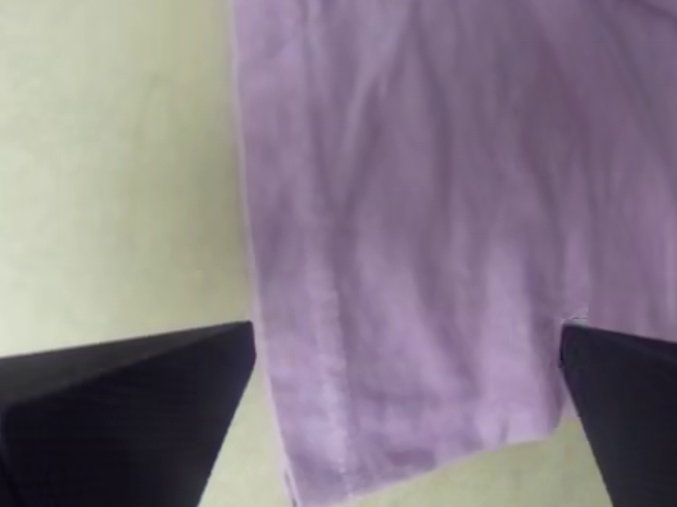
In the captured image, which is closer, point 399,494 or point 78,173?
point 78,173

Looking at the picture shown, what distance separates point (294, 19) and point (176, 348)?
0.12m

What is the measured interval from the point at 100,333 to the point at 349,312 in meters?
0.07

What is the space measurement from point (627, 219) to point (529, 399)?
96 mm

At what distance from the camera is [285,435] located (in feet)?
0.49

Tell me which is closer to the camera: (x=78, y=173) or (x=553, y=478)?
(x=78, y=173)

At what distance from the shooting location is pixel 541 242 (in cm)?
19.2

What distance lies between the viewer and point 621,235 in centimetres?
21.2

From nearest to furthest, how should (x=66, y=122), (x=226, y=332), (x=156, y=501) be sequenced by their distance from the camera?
(x=156, y=501), (x=226, y=332), (x=66, y=122)

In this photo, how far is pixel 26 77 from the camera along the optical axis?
125mm

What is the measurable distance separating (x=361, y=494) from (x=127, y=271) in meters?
0.10

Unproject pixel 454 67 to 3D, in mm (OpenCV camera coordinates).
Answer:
(41, -67, 179)

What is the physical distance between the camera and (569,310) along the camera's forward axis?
0.645ft

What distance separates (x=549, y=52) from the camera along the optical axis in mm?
200

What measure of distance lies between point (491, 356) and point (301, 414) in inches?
2.81

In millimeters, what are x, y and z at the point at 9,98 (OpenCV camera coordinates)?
(-94, -40, 123)

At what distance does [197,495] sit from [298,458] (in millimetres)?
69

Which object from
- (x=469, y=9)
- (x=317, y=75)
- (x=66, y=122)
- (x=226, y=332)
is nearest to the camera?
(x=226, y=332)

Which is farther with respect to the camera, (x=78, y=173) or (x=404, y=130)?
(x=404, y=130)

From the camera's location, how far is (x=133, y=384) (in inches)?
2.68

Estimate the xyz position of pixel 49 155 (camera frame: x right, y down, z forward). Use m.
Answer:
(-0.080, -0.025, 0.128)

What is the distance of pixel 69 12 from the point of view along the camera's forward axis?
0.425 feet

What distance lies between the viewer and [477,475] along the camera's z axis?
17.8cm
